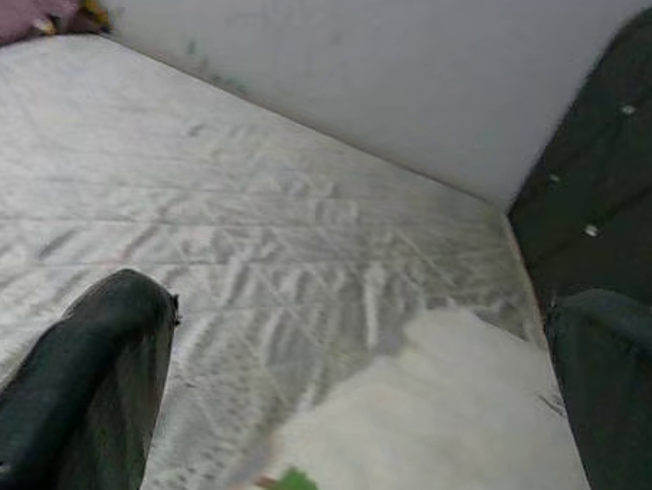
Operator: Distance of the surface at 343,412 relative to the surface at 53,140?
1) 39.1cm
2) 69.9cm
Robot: 2
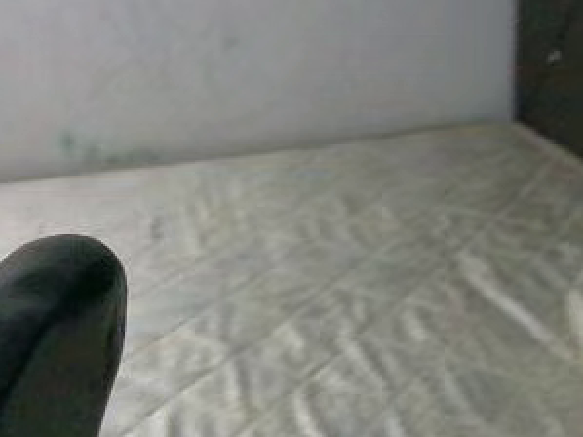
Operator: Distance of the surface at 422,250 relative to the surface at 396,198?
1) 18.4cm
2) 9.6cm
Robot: 1
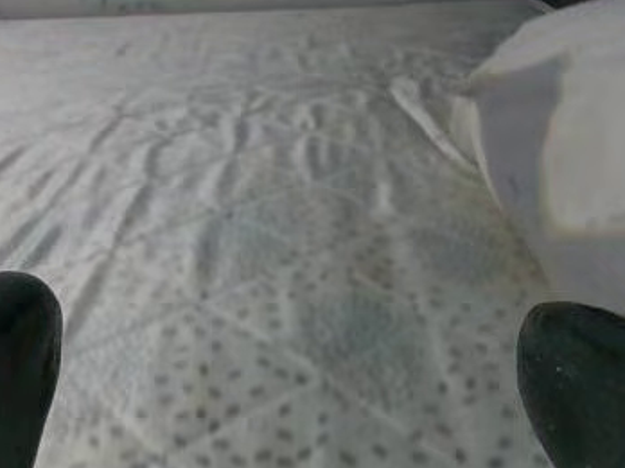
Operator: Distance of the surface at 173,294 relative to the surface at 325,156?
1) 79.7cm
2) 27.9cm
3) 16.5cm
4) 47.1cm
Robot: 2
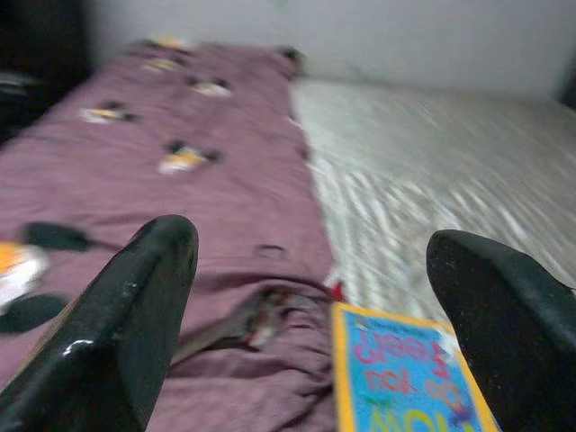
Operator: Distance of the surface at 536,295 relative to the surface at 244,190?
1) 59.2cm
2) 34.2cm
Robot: 1
